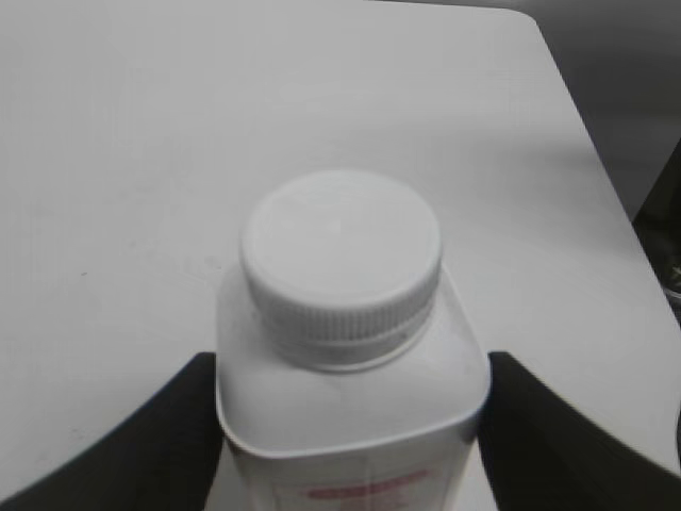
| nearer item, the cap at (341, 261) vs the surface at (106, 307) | the cap at (341, 261) |
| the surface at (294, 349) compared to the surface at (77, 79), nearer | the surface at (294, 349) |
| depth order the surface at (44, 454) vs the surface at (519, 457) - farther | the surface at (44, 454) |
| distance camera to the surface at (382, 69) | 0.371 metres |
